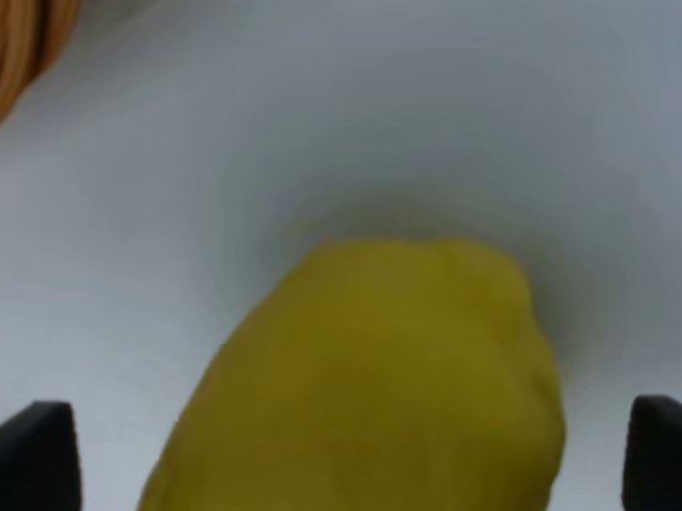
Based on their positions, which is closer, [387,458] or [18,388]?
[387,458]

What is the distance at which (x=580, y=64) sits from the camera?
132 millimetres

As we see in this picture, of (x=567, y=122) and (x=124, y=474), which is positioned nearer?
(x=567, y=122)

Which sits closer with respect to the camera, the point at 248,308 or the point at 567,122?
the point at 567,122

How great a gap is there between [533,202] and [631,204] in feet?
0.06

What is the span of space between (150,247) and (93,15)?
1.92 inches

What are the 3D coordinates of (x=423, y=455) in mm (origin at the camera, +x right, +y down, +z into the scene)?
(11, 26, 96)

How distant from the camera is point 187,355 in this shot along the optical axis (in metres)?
0.16

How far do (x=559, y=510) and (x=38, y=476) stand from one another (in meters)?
0.10

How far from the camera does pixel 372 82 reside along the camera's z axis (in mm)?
141

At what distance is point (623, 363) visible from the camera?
144 millimetres

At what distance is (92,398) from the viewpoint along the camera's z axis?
171mm

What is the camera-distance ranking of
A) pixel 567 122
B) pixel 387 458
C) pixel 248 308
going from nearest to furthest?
1. pixel 387 458
2. pixel 567 122
3. pixel 248 308

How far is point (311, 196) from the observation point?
14.9 centimetres

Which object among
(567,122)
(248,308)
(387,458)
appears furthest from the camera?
(248,308)

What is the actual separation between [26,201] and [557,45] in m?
0.12

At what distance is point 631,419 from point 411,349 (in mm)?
43

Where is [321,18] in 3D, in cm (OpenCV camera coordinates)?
(-0.4, -4.5, 14.0)

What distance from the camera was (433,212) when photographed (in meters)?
0.14

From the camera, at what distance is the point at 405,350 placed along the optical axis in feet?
0.34

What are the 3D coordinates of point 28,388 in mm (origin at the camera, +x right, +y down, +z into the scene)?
(-74, 31, 174)

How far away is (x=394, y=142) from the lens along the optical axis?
0.467 ft
